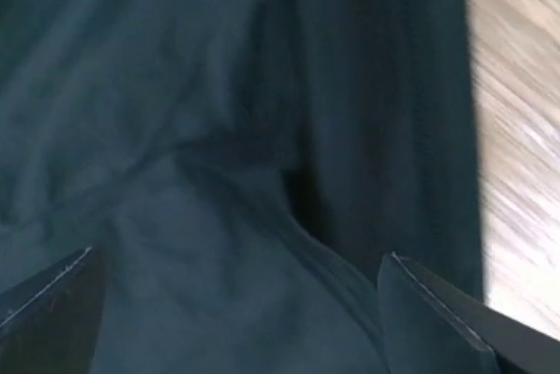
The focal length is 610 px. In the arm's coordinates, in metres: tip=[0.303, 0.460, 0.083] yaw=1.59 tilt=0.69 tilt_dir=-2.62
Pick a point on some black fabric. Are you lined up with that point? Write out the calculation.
Black fabric: at (155, 41)
Spot straight below the gripper: (304, 197)
Gap right in the picture ~ -0.054 m
Gap up in the picture ~ 0.049 m
Picture right, in the arm's axes = (cos(yaw), sin(yaw)) = (cos(1.59), sin(1.59)) = (-0.019, 1.000)
Picture up, in the arm's axes = (-sin(yaw), cos(yaw)) = (-1.000, -0.019)
Move = gap right * picture right + gap up * picture up = -0.054 * (-0.019, 1.000) + 0.049 * (-1.000, -0.019) = (-0.048, -0.055) m
Target = tip + move = (0.303, 0.460) + (-0.048, -0.055) = (0.255, 0.405) m
Length of the move = sqrt((-0.048)**2 + (-0.055)**2) = 0.073 m
Lined up (within 0.02 m)? 0.073 >= 0.02, so no
